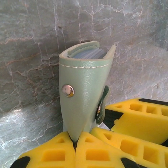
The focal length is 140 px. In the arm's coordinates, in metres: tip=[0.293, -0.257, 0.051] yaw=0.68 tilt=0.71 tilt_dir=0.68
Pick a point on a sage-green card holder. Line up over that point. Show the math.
Sage-green card holder: at (84, 83)
Where the gripper would land: (45, 114)
Error right in the image ≈ 0.004 m
Error up in the image ≈ 0.042 m
Image right, in the arm's axes = (cos(yaw), sin(yaw)) = (cos(0.68), sin(0.68)) = (0.778, 0.629)
Image up, in the arm's axes = (-sin(yaw), cos(yaw)) = (-0.629, 0.778)
Move = error right × image right + error up × image up = 0.004 × (0.778, 0.629) + 0.042 × (-0.629, 0.778) = (-0.023, 0.035) m
New position = tip + move = (0.293, -0.257) + (-0.023, 0.035) = (0.270, -0.222) m
Length of the move = √((-0.023)² + 0.035²) = 0.042 m
Lined up to begin with (within 0.02 m)? 0.042 ≥ 0.02, so no
